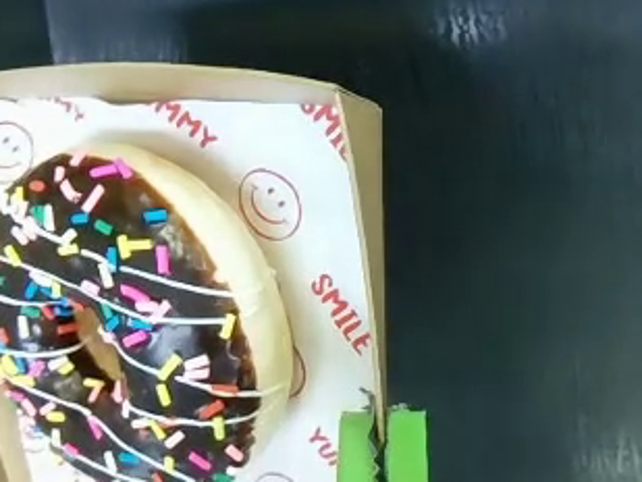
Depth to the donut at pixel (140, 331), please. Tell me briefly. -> About 16.3 centimeters from the camera.
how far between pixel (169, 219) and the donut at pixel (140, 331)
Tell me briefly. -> I'd say 2.8 centimeters.
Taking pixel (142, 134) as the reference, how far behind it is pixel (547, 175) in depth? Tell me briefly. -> Estimated 9.2 centimeters.
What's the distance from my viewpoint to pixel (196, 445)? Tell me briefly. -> Roughly 17.0 centimeters from the viewpoint.
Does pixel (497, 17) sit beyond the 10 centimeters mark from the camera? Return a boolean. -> True
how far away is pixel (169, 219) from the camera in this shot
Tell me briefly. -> I'd say 15.3 centimeters.
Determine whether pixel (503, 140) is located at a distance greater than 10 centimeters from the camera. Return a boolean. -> True
